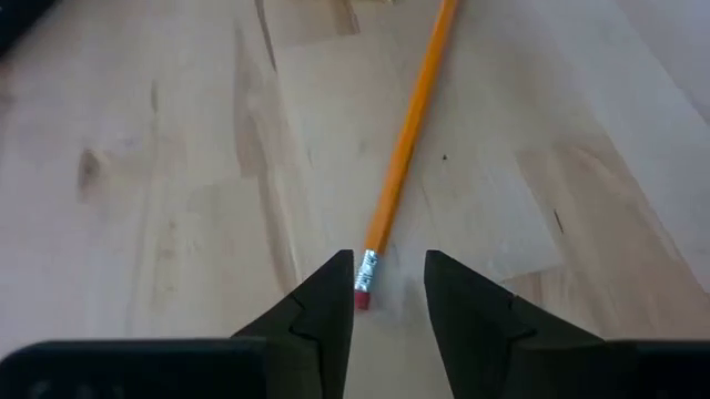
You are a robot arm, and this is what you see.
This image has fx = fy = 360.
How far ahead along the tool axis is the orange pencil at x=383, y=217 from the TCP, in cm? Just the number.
2.9
